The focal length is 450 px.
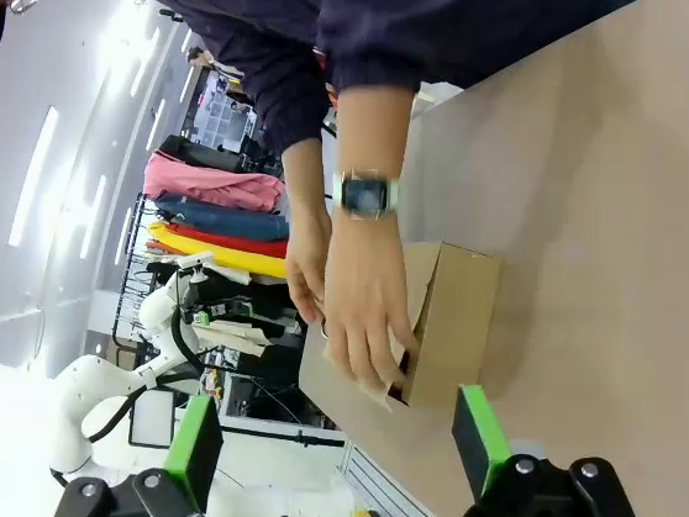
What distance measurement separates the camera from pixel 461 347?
47.1 cm

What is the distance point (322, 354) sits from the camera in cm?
98.4

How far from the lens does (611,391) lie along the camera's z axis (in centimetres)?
31.7

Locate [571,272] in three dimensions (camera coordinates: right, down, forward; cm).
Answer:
(21.9, 1.2, 39.5)

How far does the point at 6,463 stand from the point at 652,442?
5.691ft

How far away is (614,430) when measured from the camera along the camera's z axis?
0.30 metres

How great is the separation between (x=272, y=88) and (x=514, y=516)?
0.72 m

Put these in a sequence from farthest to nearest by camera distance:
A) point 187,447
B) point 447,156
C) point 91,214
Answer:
point 91,214, point 447,156, point 187,447

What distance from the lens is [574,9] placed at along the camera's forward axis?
17.86 inches

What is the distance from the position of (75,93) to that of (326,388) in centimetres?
376.4

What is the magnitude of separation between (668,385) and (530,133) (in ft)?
1.08

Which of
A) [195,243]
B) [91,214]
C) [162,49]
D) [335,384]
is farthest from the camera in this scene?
[162,49]

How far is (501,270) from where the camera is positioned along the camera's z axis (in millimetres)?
492

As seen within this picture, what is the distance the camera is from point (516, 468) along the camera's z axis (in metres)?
0.09

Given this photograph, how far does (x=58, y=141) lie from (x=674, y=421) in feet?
13.68

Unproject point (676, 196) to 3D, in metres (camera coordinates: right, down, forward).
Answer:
(0.271, -0.052, 0.292)

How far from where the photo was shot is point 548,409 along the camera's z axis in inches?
14.84

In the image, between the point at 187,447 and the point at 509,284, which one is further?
the point at 509,284

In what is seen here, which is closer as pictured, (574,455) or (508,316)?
(574,455)

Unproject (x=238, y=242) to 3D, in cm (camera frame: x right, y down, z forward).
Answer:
(-48.9, -7.6, 203.8)

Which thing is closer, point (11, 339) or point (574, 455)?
point (574, 455)

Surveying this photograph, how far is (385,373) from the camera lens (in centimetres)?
43.3

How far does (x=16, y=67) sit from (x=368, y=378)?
302.5 cm
